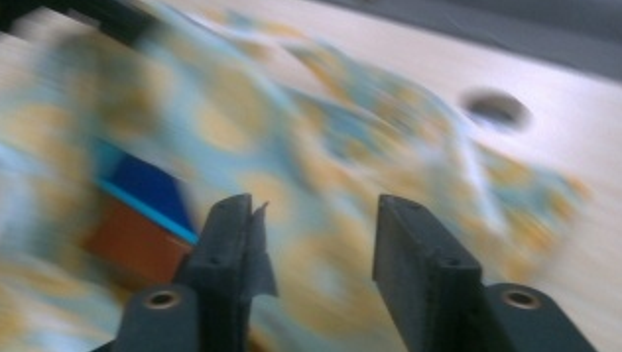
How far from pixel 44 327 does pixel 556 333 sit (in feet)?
0.855

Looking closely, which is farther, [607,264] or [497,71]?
[497,71]

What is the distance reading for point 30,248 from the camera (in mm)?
251

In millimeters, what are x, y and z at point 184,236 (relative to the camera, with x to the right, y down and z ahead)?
(-69, 33, 227)

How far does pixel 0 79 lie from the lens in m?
0.414

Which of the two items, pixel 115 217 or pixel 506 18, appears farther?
pixel 506 18

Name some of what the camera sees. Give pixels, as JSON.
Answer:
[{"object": "blurred bag", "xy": [252, 128]}]

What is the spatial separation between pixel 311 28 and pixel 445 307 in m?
0.403

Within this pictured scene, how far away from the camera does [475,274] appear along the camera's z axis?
0.240ft

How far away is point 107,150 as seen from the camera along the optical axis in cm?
25.5

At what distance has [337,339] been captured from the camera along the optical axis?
20.9cm

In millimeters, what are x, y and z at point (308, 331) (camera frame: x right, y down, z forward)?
(-2, 78, 210)

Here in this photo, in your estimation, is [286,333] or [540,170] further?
[540,170]

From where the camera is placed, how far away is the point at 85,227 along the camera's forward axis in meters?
0.248

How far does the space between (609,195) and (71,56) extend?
0.352m

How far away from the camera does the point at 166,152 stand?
0.818ft

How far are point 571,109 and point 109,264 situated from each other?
34.8 cm

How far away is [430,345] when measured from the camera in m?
0.075
